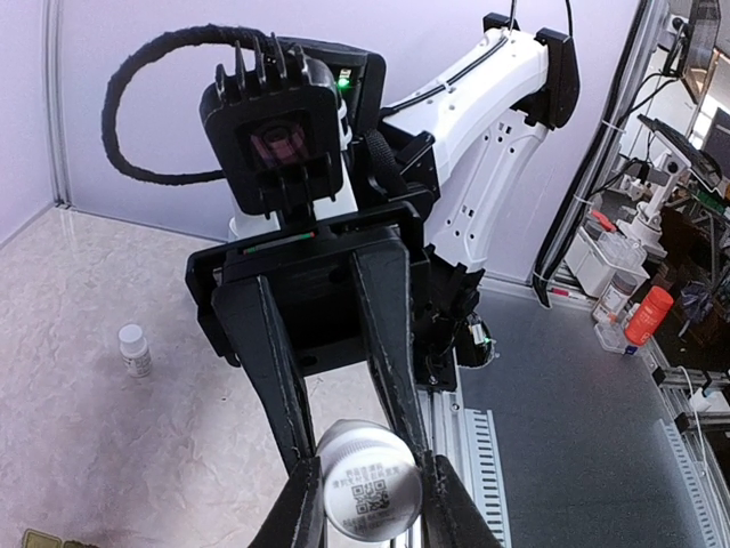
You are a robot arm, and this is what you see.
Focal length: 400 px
Could you figure out which of pixel (676, 255) and pixel (428, 348) is farther away?
pixel (676, 255)
closer one? pixel (616, 401) / pixel (674, 267)
pixel (616, 401)
How much distance separates the camera from pixel (589, 449) in mm?
459
How far does the camera sit from pixel (139, 407) in mm?
386
Please report the distance between the lens and pixel (300, 315). I need it in mm.
161
Find the distance between pixel (674, 267) and pixel (428, 348). I need it in mm.
3567
Taking depth into account, what's the distance between pixel (139, 407) and pixel (300, 315) in mm?
345
